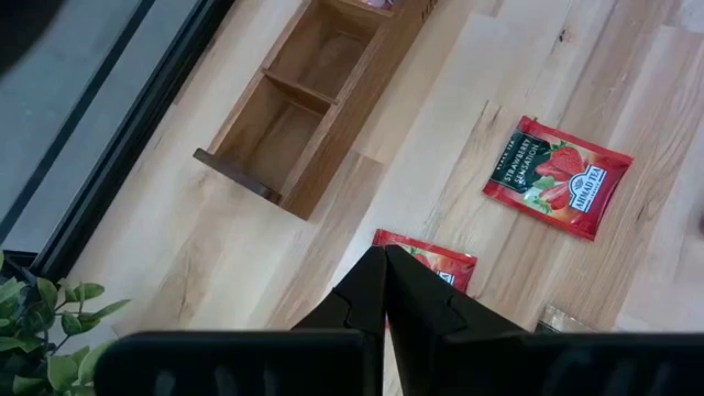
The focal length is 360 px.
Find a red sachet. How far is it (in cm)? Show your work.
Pixel: (558, 174)
Endpoints: (538, 217), (575, 137)
Span in pixels = √((575 − 538)² + (217 − 137)²) = 88 px
Physical span ≈ 6.4 cm
Distance = focal length × physical span / span in pixels = 360 × 6.4 / 88 = 26.2 cm
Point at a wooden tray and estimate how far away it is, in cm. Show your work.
Pixel: (284, 139)
Endpoints: (271, 52), (370, 111)
Span in pixels = √((370 − 271)² + (111 − 52)²) = 115 px
Physical span ≈ 8.8 cm
Distance = focal length × physical span / span in pixels = 360 × 8.8 / 115 = 27.5 cm
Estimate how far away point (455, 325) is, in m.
0.06
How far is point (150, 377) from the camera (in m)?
0.04
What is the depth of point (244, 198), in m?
0.30
